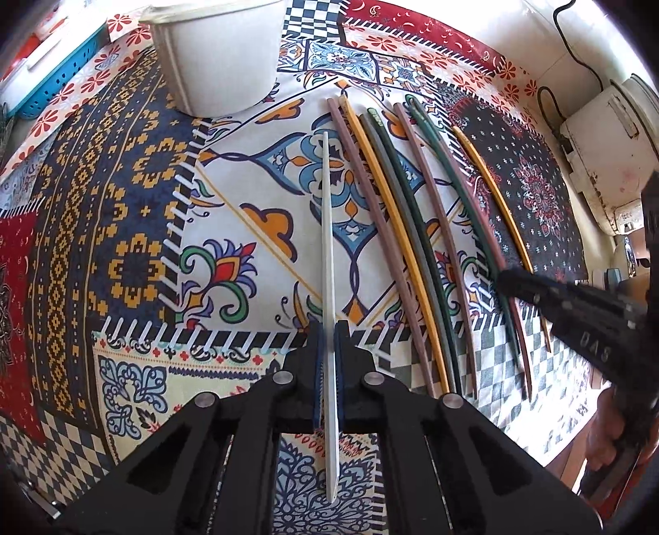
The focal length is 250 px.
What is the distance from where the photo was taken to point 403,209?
154 millimetres

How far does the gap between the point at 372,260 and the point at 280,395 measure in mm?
96

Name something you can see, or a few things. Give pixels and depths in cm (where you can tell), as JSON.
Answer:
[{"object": "white appliance", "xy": [610, 157]}, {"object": "blue perforated basket", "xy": [54, 78]}, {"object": "black cable", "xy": [572, 55]}, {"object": "patterned tablecloth", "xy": [124, 247], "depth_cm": 11.4}, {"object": "white chopstick", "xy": [328, 231], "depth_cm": 14.2}, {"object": "white tub", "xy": [218, 54]}]

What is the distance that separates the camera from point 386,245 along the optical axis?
0.15 meters

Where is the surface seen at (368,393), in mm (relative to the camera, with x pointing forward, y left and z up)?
(71, -12, -40)

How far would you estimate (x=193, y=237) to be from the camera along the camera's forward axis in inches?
4.95

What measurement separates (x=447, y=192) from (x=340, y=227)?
3.69 inches

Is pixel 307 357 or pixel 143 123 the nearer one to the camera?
pixel 307 357

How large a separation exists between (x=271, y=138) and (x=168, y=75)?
0.09 m

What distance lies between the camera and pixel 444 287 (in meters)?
0.15

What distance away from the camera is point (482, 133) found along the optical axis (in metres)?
0.21

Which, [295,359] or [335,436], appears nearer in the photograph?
[295,359]

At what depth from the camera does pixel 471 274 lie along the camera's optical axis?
161mm

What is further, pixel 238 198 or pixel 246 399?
pixel 238 198

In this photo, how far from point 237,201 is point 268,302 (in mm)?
61

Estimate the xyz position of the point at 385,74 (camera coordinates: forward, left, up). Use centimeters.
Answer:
(19.4, -5.5, 18.8)

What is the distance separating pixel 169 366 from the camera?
10.8cm

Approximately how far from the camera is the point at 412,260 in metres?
0.15
